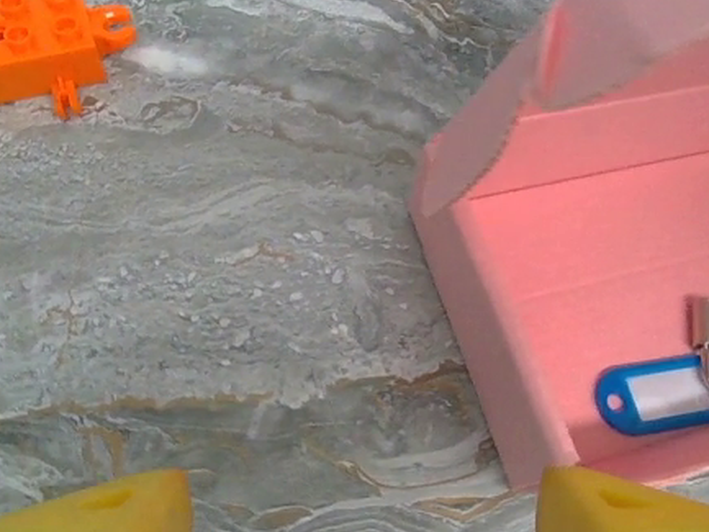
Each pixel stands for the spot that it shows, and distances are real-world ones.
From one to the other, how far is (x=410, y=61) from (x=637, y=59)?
0.19 m

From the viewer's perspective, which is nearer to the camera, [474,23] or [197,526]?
[197,526]

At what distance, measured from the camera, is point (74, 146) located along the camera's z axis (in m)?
0.23

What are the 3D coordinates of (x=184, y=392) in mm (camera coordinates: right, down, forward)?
(-52, 39, 197)

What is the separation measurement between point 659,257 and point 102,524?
0.21 m

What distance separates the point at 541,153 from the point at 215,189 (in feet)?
0.38

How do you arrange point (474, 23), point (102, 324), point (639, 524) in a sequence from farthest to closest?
1. point (474, 23)
2. point (102, 324)
3. point (639, 524)

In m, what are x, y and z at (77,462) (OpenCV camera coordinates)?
(-0.080, 0.057, 0.185)

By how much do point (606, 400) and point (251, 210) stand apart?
0.14 metres

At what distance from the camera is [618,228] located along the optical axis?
0.24 meters

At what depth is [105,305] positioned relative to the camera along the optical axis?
0.677 ft

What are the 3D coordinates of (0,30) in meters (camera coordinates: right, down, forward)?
(-0.127, -0.085, 0.228)

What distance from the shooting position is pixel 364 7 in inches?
10.83

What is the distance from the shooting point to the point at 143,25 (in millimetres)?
258

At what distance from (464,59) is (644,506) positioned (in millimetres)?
224

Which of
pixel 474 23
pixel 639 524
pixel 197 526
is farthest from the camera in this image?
pixel 474 23

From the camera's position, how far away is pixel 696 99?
0.22 m

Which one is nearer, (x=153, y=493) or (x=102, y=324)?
(x=153, y=493)

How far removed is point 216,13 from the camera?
10.43 inches

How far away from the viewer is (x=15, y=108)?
235 millimetres

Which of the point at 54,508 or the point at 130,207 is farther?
the point at 130,207

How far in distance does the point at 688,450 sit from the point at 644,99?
112 mm

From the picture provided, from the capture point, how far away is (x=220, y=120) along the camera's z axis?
242 millimetres
